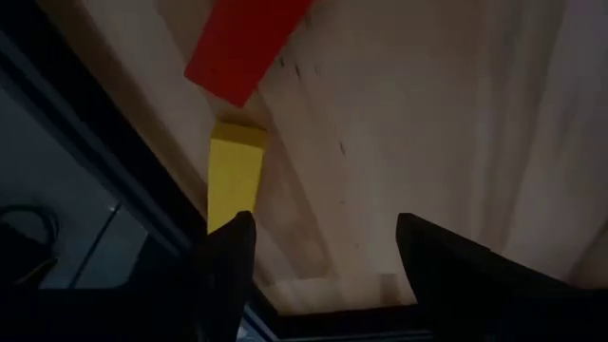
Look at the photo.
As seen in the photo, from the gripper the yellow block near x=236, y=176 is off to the left.
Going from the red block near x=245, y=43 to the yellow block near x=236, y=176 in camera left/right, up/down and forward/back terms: 0.013 meters to the left, 0.044 meters down and 0.043 meters forward.
